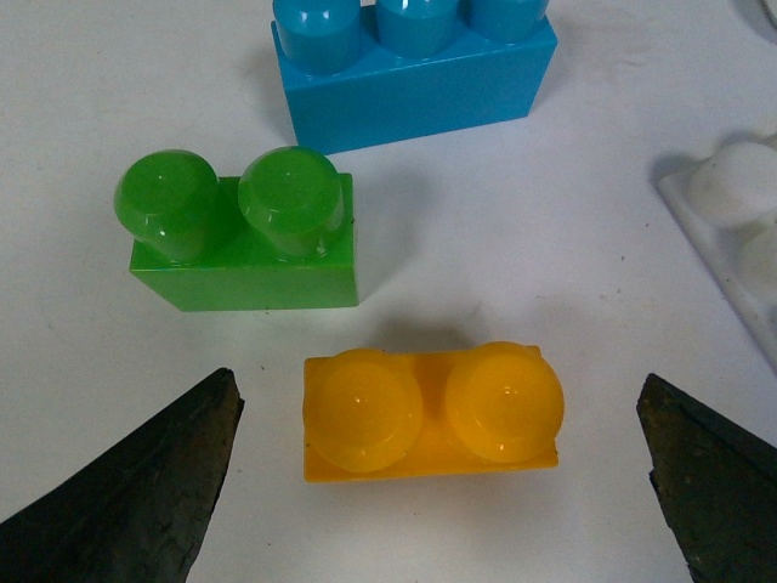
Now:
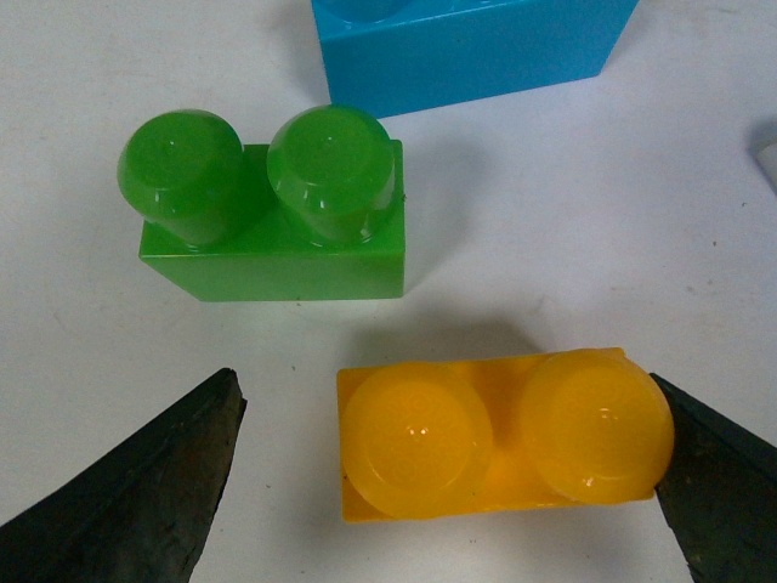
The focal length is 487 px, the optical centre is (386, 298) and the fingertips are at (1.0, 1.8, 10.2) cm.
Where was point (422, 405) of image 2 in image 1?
[367, 380]
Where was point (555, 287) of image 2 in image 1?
[489, 296]
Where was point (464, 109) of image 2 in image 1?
[411, 145]
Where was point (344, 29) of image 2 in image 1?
[305, 81]
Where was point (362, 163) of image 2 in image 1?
[315, 193]
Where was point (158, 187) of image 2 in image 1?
[148, 213]
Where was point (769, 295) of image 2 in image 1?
[667, 301]
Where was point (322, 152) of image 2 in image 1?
[282, 185]
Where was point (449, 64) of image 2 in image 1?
[396, 109]
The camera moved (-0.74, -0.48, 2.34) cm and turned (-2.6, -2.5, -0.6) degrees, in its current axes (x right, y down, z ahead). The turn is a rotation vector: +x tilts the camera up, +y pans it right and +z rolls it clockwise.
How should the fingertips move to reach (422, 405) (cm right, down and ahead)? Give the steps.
In image 1: (367, 380)
Lens distortion: small
Without the rotation = (367, 380) rotated by (2.6, 2.5, 0.6) degrees = (388, 357)
Disparity in y = 357 - 405 = -48 px
Pixels from centre = 357 - 298 = 59 px
Depth = (focal length * move down - pixels from centre * move ahead) / disparity = (487 * (-0.48) - 59 * 2.34) / (-48) = (-233.76 - 138.06) / (-48) = -371.82 / (-48) = 7.7 cm
Right of the camera = (x - centre x) * depth / focal length = (422 - 386) * 7.7 / 487 = 0.6 cm
Down from the camera = (y - centre y) * depth / focal length = (405 - 298) * 7.7 / 487 = 1.7 cm
Offset = (right, down, depth) - fingertips = (0.6, 1.7, 7.7) - (1.0, 1.8, 10.2) = (-0.4, -0.1, -2.5) cm
If I closed now, would that point be between the fingertips? maybe
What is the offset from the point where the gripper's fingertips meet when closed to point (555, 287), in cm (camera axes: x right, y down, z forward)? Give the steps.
In image 1: (489, 296)
Lens distortion: small
Without the rotation = (489, 296) rotated by (2.6, 2.5, 0.6) degrees = (512, 275)
Disparity in x = 512 - 555 = -43 px
Pixels from centre = 512 - 386 = 126 px
Depth = (focal length * move right - pixels from centre * move ahead) / disparity = (487 * (-0.74) - 126 * 2.34) / (-43) = (-360.38 - 294.84) / (-43) = -655.22 / (-43) = 15.2 cm
Right of the camera = (x - centre x) * depth / focal length = (555 - 386) * 15.2 / 487 = 5.3 cm
Down from the camera = (y - centre y) * depth / focal length = (287 - 298) * 15.2 / 487 = -0.3 cm
Offset = (right, down, depth) - fingertips = (5.3, -0.3, 15.2) - (1.0, 1.8, 10.2) = (4.3, -2.1, 5.0) cm
If I closed now, would that point be between the fingertips? no
